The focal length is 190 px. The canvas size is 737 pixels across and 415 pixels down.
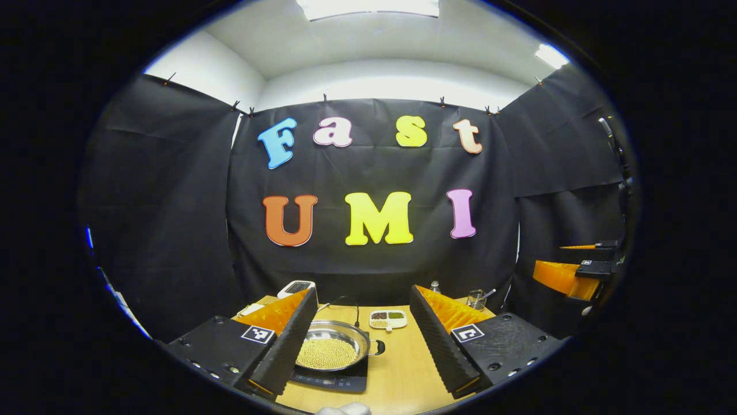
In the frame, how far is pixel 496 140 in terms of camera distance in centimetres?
93.3

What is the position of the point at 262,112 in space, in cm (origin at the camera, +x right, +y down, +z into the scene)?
(-72.6, -77.1, 94.7)

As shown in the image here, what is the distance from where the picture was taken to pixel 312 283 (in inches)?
28.94

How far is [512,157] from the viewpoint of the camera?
877 mm

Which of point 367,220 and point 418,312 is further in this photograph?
point 367,220

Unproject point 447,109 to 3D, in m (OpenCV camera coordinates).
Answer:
(0.526, -0.769, 0.968)

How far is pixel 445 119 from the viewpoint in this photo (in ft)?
3.159

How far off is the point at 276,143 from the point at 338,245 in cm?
76.1

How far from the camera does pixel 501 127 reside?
92.9 centimetres

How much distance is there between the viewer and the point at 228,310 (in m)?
0.661

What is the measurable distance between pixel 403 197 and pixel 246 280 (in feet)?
3.440

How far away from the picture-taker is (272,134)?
0.931 metres

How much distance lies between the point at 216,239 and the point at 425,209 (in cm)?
114.6

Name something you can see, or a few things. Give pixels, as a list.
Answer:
- glass jar (476, 299)
- induction cooktop (331, 380)
- table (403, 369)

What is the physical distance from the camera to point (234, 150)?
89.0 cm

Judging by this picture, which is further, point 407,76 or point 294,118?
point 407,76

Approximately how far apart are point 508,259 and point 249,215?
153.6cm

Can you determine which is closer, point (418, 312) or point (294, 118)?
point (418, 312)
